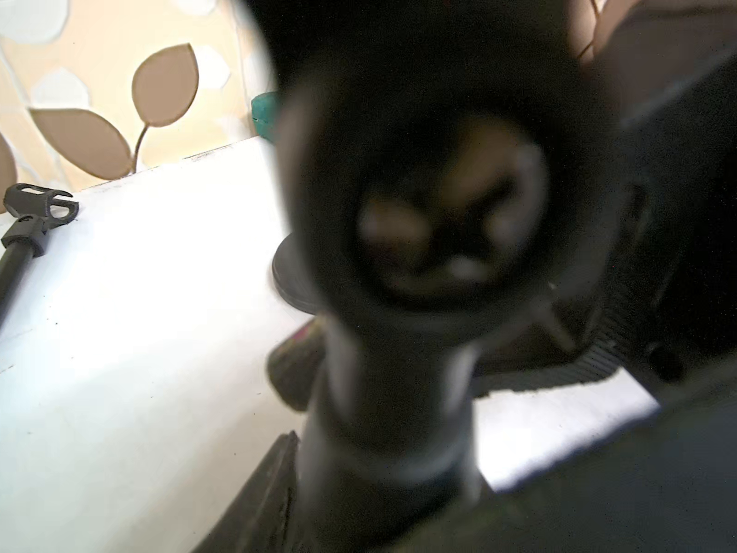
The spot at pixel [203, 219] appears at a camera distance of 13.3 in.
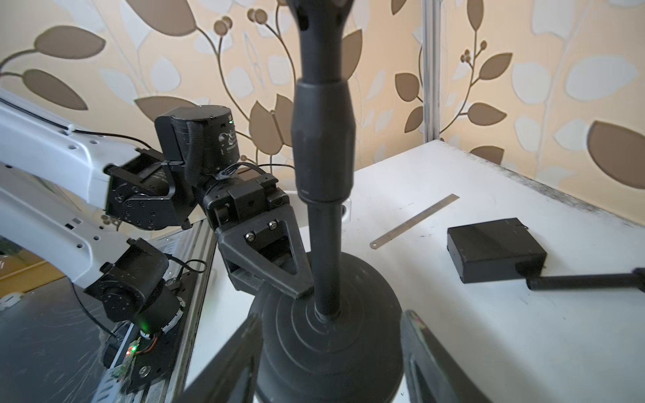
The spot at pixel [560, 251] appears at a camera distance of 13.1 in.
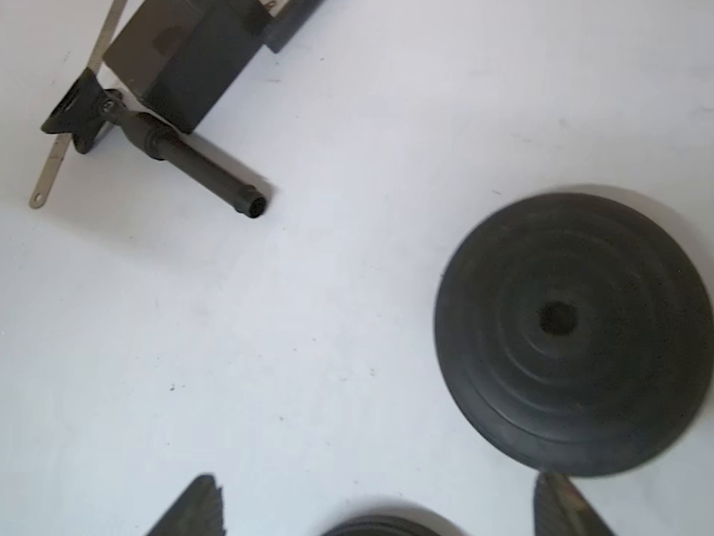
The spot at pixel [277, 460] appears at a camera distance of 10.2 in.
